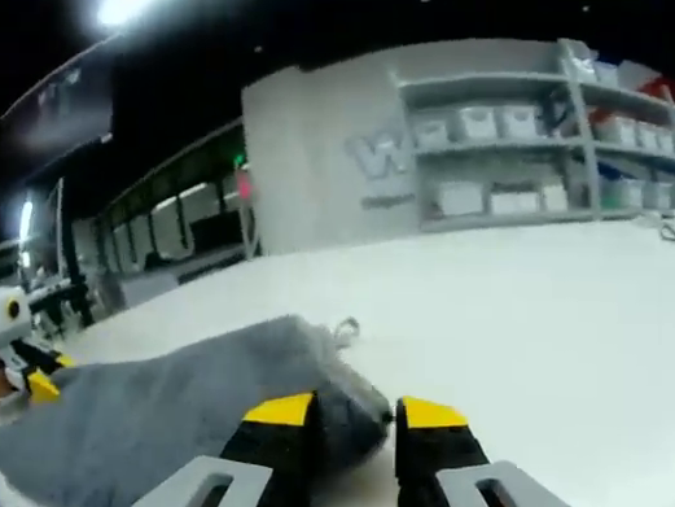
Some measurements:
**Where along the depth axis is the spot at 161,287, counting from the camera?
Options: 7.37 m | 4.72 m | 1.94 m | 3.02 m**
1.94 m

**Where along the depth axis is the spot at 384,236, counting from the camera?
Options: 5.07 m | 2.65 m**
2.65 m

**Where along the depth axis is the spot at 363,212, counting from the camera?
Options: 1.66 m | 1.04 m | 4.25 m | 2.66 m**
2.66 m

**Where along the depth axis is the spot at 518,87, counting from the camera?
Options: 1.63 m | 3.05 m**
1.63 m

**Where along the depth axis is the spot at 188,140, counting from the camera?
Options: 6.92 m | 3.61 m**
3.61 m

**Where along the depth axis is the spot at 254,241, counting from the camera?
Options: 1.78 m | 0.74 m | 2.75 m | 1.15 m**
2.75 m

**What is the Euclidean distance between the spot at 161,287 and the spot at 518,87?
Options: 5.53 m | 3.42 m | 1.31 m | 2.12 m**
3.42 m

